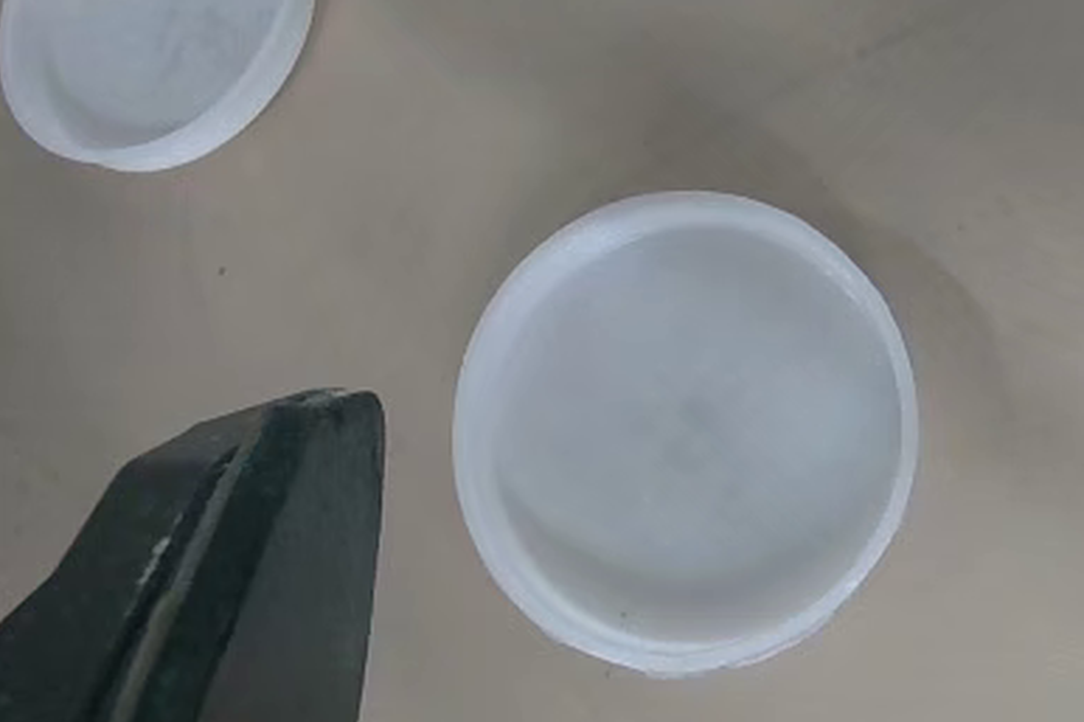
What's the white lid at x=689, y=391's width in centimetres? Leave out the unit. -> 6.1
What distance is the white lid at x=689, y=391 from the camera at in centimetres? Leave out the unit. -> 14.6
